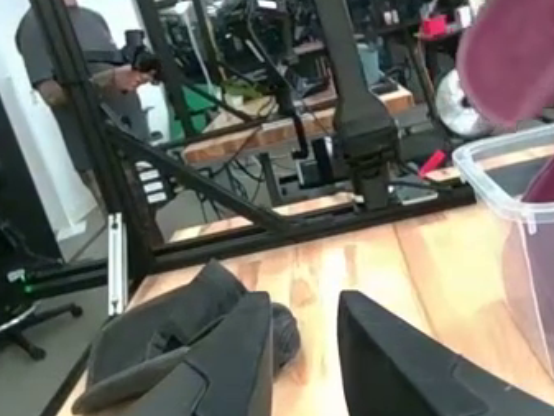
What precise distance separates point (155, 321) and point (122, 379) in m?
0.109

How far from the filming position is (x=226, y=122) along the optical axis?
208.9 cm

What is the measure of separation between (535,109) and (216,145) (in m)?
1.479

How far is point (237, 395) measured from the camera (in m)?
0.064

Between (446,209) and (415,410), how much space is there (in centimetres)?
71.9

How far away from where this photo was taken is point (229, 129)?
191.1 cm

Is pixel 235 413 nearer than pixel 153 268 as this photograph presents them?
Yes

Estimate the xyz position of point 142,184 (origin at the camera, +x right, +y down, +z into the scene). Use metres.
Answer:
(-0.210, -0.035, 0.834)

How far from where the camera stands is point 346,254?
0.703 meters

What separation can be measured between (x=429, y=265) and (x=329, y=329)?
0.506 feet

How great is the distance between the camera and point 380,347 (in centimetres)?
8.0

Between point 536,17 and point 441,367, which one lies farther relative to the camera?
point 536,17

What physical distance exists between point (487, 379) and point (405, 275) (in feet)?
1.802

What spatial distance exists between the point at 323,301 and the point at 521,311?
0.740 feet

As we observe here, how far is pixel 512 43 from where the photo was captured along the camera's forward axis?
1.280 ft

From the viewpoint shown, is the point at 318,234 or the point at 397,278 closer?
the point at 397,278

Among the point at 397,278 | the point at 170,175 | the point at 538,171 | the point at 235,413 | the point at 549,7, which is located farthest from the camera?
the point at 170,175

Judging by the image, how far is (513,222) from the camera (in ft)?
1.111

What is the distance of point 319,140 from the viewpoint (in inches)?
71.55

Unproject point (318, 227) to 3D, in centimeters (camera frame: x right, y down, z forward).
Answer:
(5.9, 2.9, 77.6)

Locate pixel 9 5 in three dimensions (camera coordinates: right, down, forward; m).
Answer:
(-1.792, -1.350, 3.572)

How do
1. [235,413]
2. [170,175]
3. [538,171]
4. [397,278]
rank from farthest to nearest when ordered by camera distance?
[170,175]
[397,278]
[538,171]
[235,413]

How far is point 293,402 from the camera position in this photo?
17.53 inches
